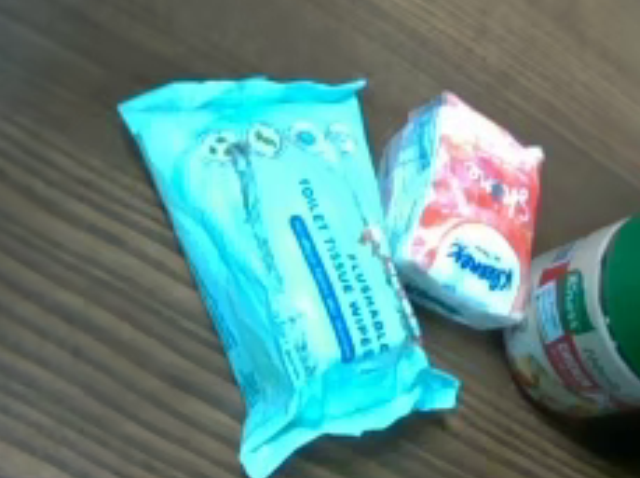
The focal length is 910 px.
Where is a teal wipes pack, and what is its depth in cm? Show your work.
Location: (252, 146)
Endpoints: (236, 82), (357, 434)
Apparent size = √((357 - 236)² + (434 - 82)²) = 372 px
True size ≈ 11.9 cm
Distance = focal length × true size / apparent size = 910 × 11.9 / 372 = 29.1 cm
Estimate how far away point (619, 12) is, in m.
0.438
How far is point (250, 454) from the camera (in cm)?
26.7
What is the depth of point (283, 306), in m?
0.269
